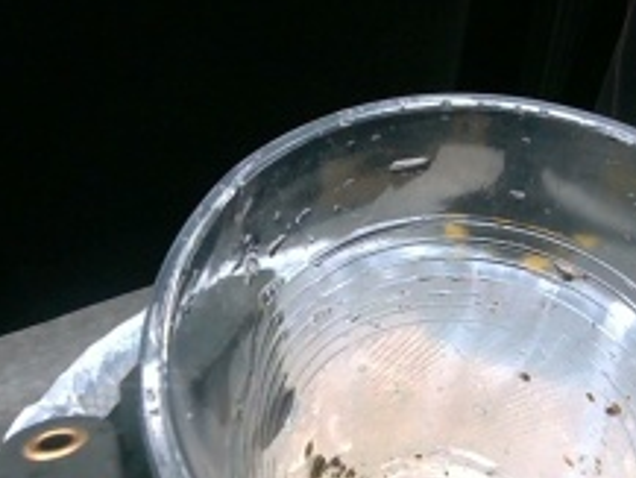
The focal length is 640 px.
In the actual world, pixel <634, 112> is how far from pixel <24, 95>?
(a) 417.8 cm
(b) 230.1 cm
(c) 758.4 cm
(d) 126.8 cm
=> (d) 126.8 cm
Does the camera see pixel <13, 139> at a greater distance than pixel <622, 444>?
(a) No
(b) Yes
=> (b) Yes
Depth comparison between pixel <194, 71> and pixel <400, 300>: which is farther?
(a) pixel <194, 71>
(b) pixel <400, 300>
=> (a) pixel <194, 71>
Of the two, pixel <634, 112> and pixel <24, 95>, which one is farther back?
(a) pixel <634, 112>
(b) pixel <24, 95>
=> (a) pixel <634, 112>
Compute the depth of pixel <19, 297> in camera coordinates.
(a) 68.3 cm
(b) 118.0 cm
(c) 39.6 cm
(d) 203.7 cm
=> (b) 118.0 cm
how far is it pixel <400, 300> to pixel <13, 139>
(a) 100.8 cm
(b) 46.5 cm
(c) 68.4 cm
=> (a) 100.8 cm
